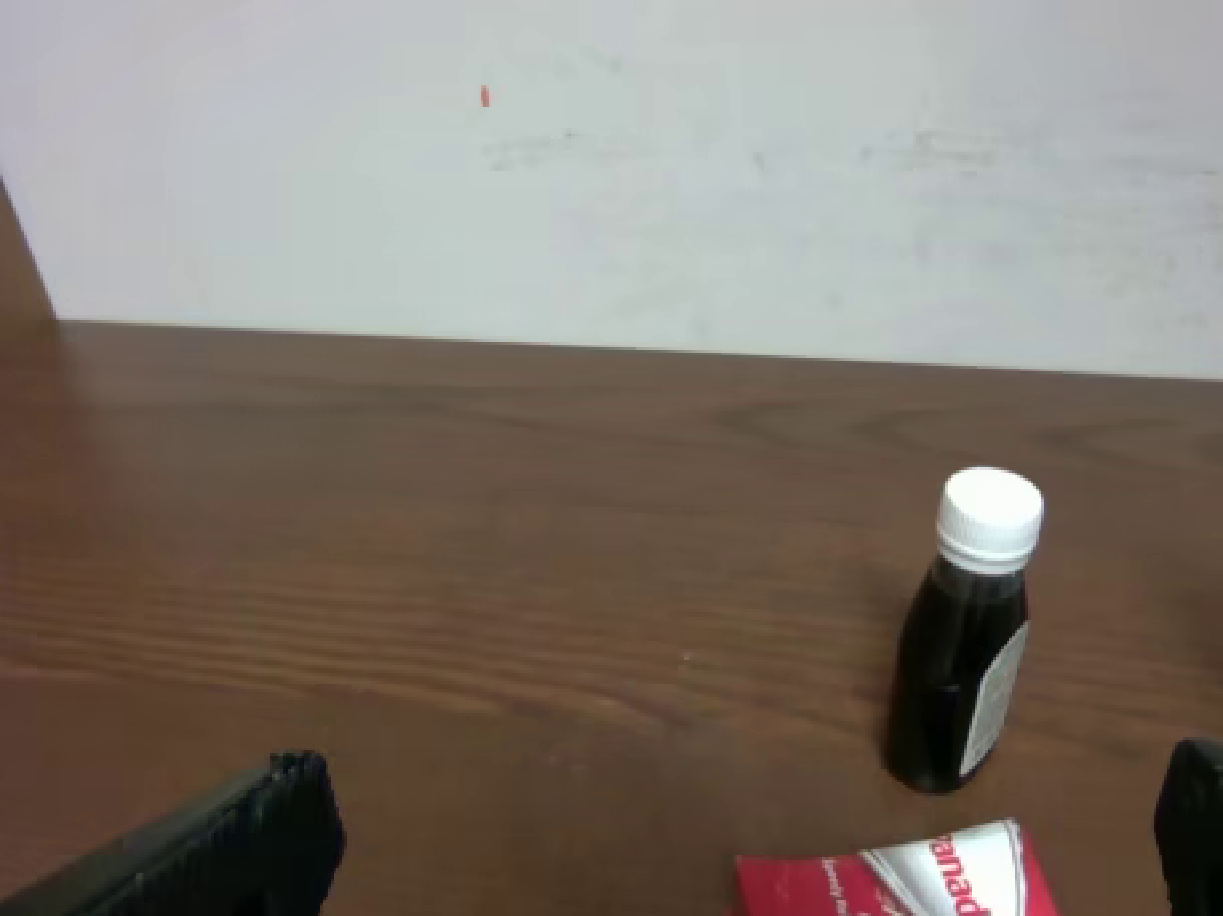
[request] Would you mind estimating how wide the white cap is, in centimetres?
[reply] My estimate is 3 cm.
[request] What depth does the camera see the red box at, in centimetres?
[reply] Approximately 23 cm.
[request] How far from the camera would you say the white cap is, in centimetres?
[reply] 25 cm or so.
